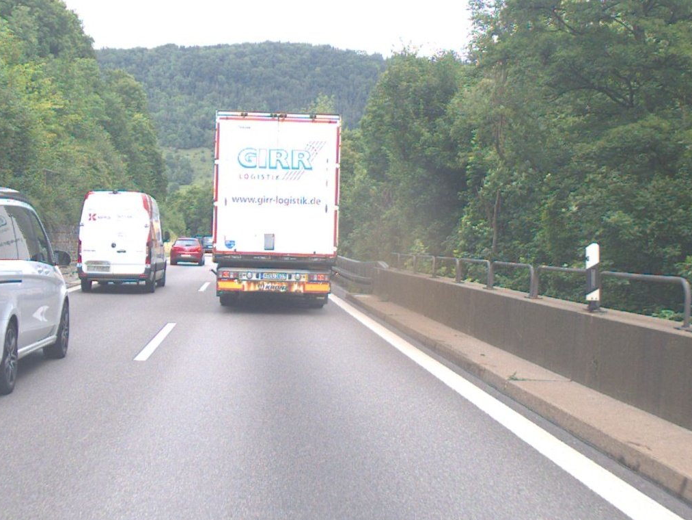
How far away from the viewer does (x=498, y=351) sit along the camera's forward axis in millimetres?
14423

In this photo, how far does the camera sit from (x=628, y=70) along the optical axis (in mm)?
29174

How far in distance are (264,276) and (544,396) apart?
40.2ft

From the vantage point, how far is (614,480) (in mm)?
7401

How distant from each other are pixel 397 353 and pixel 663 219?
9664 mm

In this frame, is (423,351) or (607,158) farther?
(607,158)

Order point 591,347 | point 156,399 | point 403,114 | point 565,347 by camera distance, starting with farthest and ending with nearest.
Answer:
point 403,114, point 565,347, point 591,347, point 156,399

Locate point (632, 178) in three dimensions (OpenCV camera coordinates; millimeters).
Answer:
(5860, -1585, 23062)

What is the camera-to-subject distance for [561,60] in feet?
81.9

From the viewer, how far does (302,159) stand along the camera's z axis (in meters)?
21.7

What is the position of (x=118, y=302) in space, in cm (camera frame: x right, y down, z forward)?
(-512, 92, 2458)

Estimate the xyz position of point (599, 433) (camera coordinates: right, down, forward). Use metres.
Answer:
(1.98, 1.29, 8.80)

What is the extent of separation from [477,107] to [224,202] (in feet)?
59.2

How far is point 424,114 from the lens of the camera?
50.7m

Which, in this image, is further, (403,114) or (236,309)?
(403,114)

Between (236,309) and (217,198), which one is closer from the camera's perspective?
(217,198)

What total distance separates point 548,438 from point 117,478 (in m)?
3.62

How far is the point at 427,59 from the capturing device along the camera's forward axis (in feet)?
166

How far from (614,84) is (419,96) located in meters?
22.2

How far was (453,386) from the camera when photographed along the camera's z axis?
1203 centimetres

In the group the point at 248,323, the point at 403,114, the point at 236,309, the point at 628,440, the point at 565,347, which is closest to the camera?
the point at 628,440

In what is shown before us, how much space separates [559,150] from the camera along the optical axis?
1446 inches

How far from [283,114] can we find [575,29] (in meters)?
10.7
